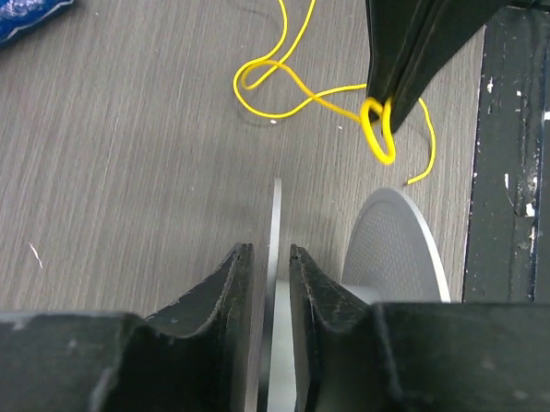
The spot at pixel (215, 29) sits 351 millimeters from the camera.
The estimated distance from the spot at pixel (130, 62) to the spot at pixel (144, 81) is 24 millimeters.
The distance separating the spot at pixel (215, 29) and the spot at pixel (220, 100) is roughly 73 millimeters.
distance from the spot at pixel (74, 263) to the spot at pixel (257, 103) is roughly 216 millimeters
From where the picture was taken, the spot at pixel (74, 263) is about 313 millimeters away.
